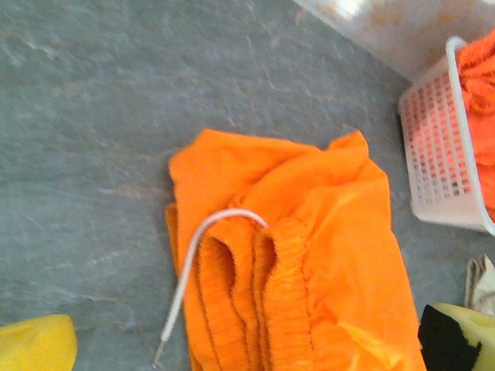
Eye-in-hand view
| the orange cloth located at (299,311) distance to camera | 28.2 cm |
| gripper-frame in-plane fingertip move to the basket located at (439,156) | Right: 24.9 cm / down: 8.0 cm |
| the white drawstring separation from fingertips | 19.5 cm |
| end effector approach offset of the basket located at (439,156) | 35.8 cm |
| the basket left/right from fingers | Right: 24.9 cm |
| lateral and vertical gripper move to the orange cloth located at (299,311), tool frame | Right: 4.4 cm / down: 13.7 cm |
